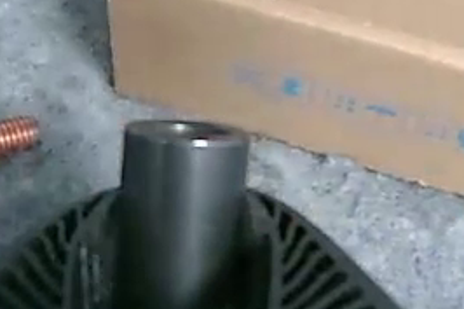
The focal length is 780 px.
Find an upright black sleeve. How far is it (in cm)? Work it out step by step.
Pixel: (175, 243)
Endpoints: (109, 251), (245, 257)
Span in pixels = √((245 - 109)² + (257 - 251)²) = 136 px
Physical span ≈ 2.0 cm
Distance from the camera = focal length × physical span / span in pixels = 780 × 2.0 / 136 = 11.5 cm
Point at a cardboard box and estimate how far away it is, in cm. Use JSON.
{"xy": [375, 102], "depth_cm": 17.8}
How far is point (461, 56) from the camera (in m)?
0.163
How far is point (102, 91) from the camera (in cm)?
20.9
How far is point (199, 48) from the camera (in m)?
0.182
